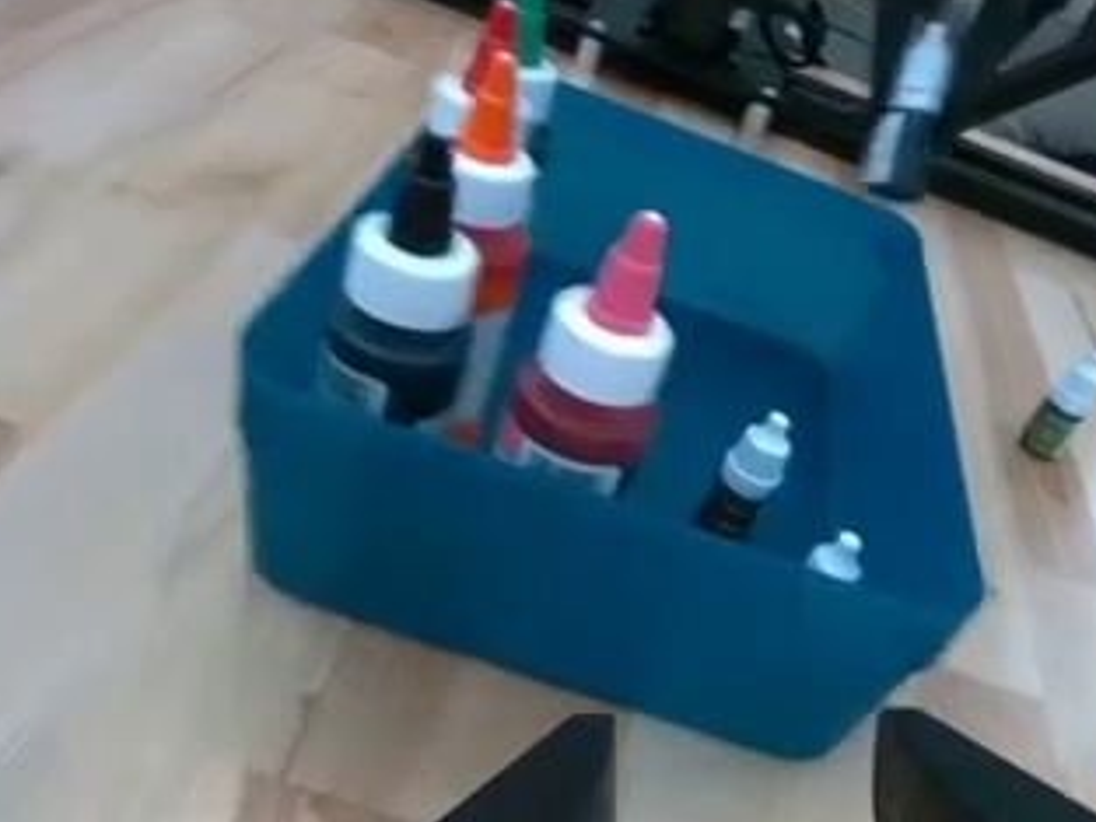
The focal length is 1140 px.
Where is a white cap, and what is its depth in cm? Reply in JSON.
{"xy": [600, 365], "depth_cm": 24.8}
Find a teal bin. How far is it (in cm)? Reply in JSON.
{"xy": [569, 582], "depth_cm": 27.6}
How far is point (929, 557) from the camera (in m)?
0.311
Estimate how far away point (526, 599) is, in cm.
28.3
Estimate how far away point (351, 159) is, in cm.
48.9
